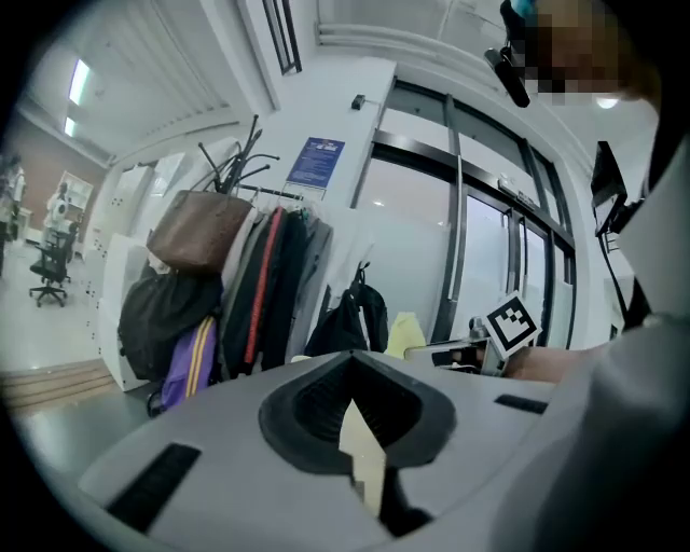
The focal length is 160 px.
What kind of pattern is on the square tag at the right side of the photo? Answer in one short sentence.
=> It has a blocky black and white pattern with a white border.
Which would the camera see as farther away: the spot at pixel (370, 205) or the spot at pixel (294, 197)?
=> the spot at pixel (370, 205)
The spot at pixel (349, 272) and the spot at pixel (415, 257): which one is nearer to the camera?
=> the spot at pixel (349, 272)
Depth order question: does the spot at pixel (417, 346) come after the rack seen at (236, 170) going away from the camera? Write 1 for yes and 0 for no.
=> 0
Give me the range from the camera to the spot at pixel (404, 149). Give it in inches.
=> 50.8 in
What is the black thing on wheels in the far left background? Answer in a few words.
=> An office chair
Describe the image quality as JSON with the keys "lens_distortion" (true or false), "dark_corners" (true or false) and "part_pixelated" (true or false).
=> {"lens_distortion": true, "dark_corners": true, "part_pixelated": true}
